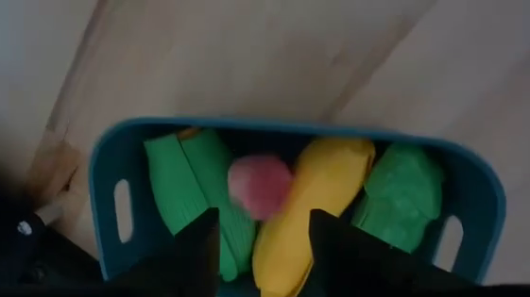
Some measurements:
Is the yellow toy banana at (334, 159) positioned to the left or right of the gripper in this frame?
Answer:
Right
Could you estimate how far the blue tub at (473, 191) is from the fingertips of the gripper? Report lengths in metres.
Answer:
0.075 metres
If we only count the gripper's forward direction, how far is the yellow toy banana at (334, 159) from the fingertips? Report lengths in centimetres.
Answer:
2.2 centimetres
